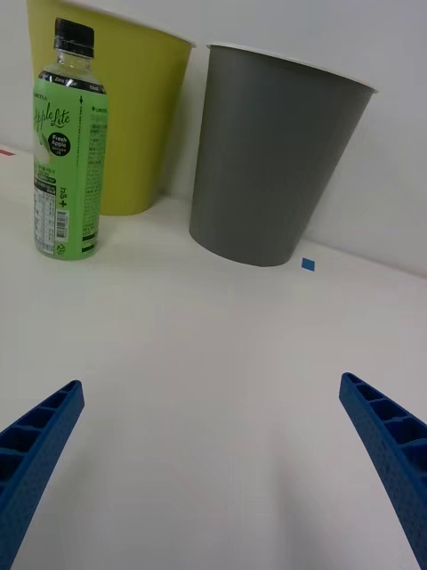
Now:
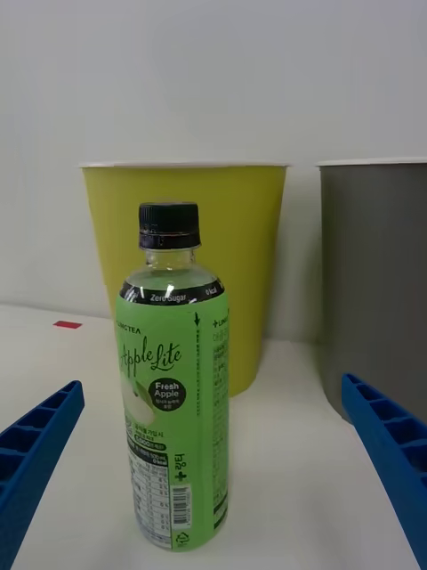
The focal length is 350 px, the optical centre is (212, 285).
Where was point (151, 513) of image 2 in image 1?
[43, 229]
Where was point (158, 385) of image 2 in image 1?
[54, 137]
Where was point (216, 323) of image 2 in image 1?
[94, 108]
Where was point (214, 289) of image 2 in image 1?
[96, 88]
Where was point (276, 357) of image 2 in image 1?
[166, 206]
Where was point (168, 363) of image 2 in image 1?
[61, 123]
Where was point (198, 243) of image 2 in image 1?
[92, 56]
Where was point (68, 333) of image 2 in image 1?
[4, 159]
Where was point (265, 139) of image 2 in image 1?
[189, 21]
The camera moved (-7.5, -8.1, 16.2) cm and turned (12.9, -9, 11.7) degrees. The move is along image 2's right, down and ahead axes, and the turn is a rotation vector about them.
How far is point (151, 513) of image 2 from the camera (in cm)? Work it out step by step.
In image 1: (43, 229)
Lens distortion: small
With the camera's turn undone = (43, 229) rotated by (-12.9, 9, -11.7) degrees = (107, 337)
Parallax in y = 337 - 513 = -176 px
Pixels from centre = 337 - 285 = 52 px
Depth = (focal length · move down - pixels from centre · move ahead) / parallax = (350 · (-8.1) - 52 · 16.2) / (-176) = (-2835 - 842.4) / (-176) = -3677.4 / (-176) = 20.9 cm
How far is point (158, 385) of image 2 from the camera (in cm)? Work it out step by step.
In image 1: (54, 137)
Lens distortion: small
With the camera's turn undone = (54, 137) rotated by (-12.9, 9, -11.7) degrees = (107, 254)
Parallax in y = 254 - 385 = -131 px
Pixels from centre = 254 - 285 = -31 px
Depth = (focal length · move down - pixels from centre · move ahead) / parallax = (350 · (-8.1) - (-31) · 16.2) / (-131) = (-2835 - (-502.2)) / (-131) = -2332.8 / (-131) = 17.8 cm
